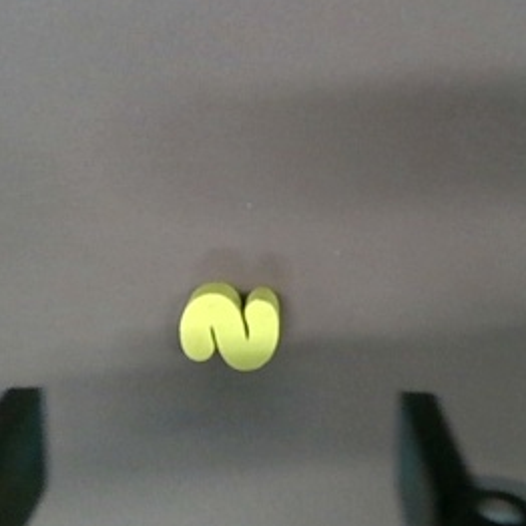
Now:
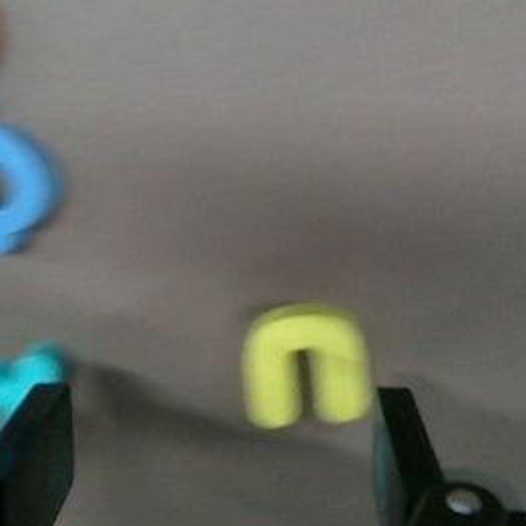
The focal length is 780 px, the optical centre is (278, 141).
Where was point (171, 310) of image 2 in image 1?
out of view
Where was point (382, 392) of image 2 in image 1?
on the gripper
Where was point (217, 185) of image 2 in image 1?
out of view
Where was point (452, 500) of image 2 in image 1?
on the gripper
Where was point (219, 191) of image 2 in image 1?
out of view
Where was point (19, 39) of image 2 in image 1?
out of view
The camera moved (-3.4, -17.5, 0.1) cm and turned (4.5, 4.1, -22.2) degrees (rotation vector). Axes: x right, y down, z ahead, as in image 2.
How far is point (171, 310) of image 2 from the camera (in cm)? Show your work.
Match in image 1: out of view, so can't triangulate
Depth ≈ 17.0 cm
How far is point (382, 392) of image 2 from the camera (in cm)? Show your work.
Match in image 1: it moves with the camera, so can't triangulate
Depth ≈ 15.0 cm
